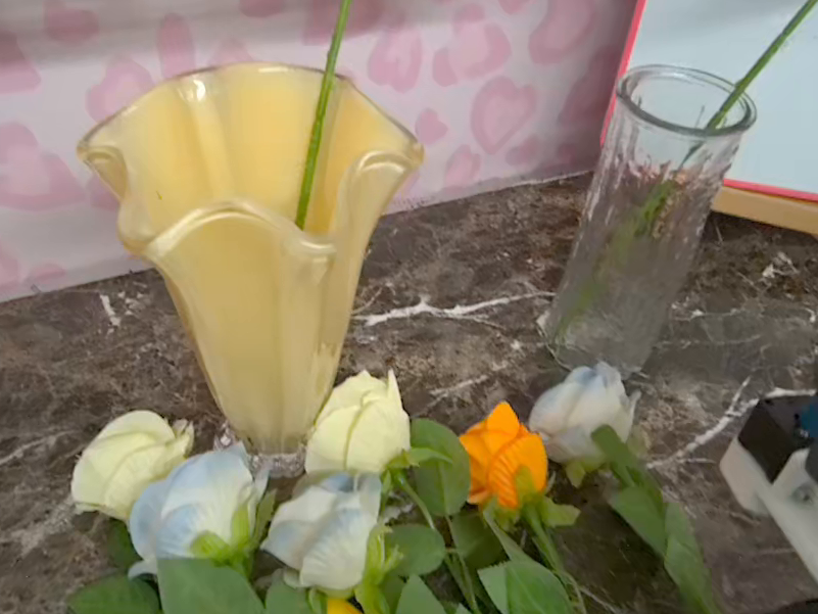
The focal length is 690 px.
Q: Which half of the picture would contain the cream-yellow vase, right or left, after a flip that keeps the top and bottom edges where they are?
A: right
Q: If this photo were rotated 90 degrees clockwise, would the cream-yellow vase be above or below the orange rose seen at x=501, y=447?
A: above
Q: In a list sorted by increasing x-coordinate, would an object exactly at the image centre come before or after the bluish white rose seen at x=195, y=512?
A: after
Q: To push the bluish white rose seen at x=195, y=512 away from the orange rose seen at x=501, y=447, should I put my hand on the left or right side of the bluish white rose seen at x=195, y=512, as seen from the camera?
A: right
